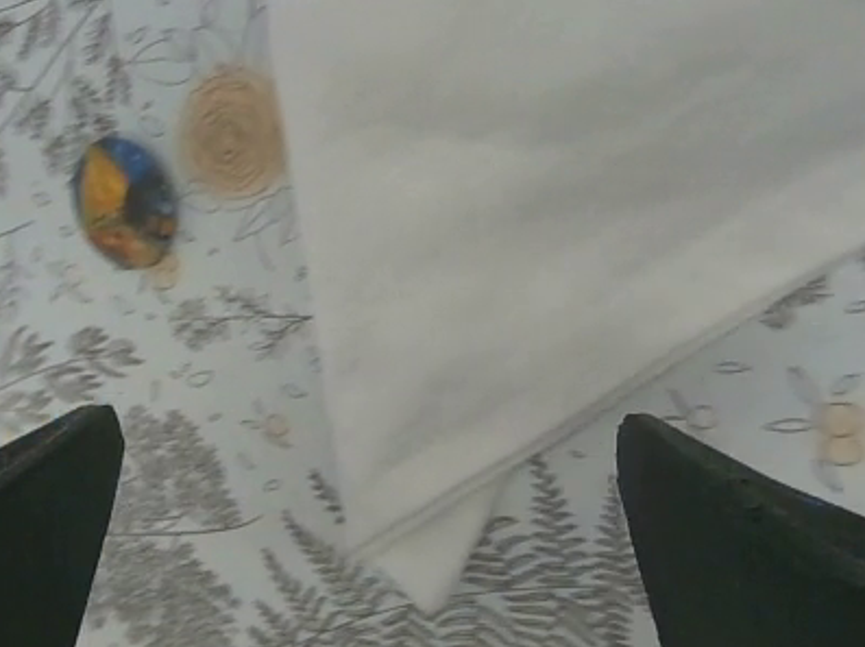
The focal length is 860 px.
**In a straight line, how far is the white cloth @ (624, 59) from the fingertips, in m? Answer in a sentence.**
From the fingertips, the distance to the white cloth comes to 0.122 m.

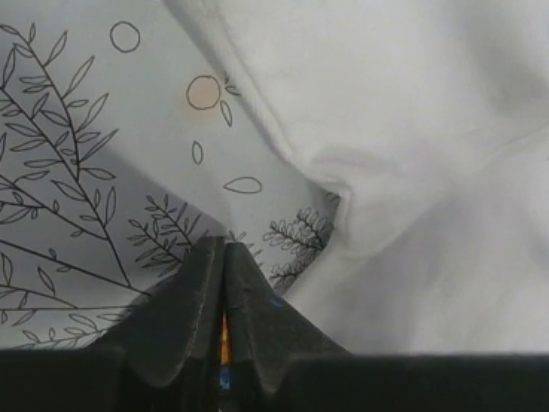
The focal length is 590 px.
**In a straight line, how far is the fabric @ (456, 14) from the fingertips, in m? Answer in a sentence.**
From the fingertips, the distance to the fabric @ (456, 14) comes to 0.084 m.

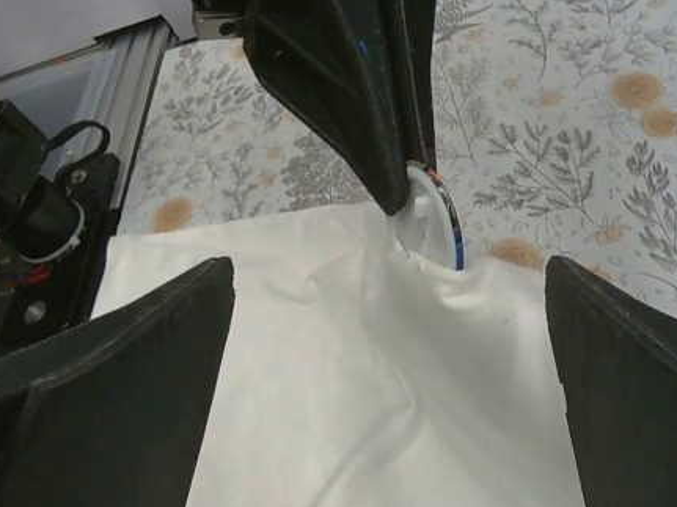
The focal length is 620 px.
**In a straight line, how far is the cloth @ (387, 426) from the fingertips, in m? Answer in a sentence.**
From the fingertips, the distance to the cloth @ (387, 426) comes to 0.256 m.

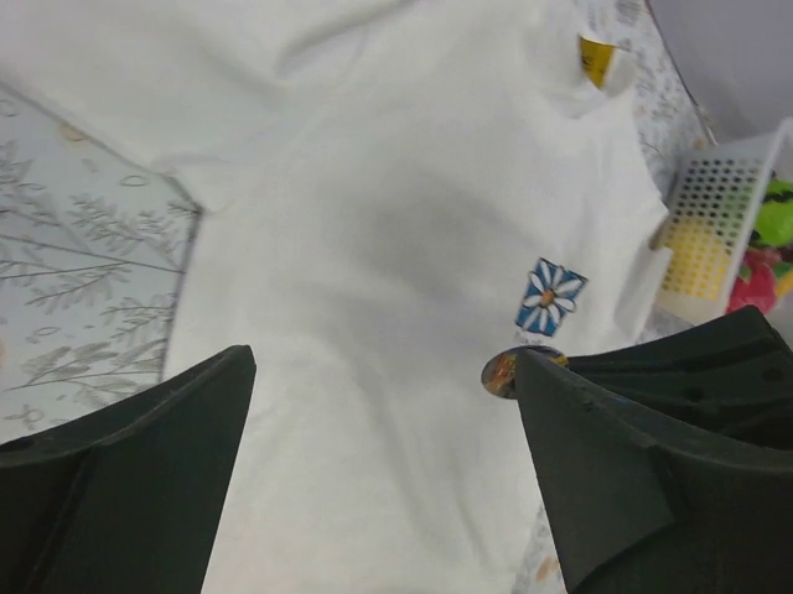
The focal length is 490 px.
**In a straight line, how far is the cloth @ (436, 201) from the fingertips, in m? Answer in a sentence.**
From the fingertips, the distance to the cloth @ (436, 201) comes to 0.218 m.

